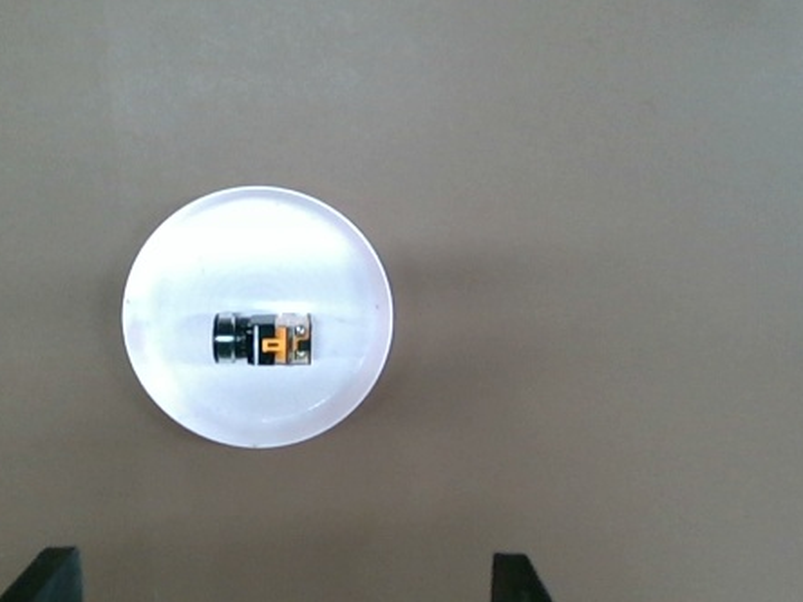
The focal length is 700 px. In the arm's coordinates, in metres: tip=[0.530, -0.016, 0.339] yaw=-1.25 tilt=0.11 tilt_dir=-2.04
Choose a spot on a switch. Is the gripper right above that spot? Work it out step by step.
Switch: pixel (263, 340)
Where the gripper would land: (281, 307)
Offset right in the image ≈ -0.013 m
Offset up in the image ≈ -0.016 m
Image right, in the arm's axes = (cos(yaw), sin(yaw)) = (cos(-1.25), sin(-1.25)) = (0.315, -0.949)
Image up, in the arm's axes = (-sin(yaw), cos(yaw)) = (0.949, 0.315)
Move = offset right × image right + offset up × image up = -0.013 × (0.315, -0.949) + (-0.016) × (0.949, 0.315) = (-0.019, 0.007) m
New position = tip + move = (0.530, -0.016) + (-0.019, 0.007) = (0.511, -0.009) m
Length of the move = √((-0.019)² + 0.007²) = 0.02025 m
Lined up (within 0.02 m)? 0.02025 ≥ 0.02, so no
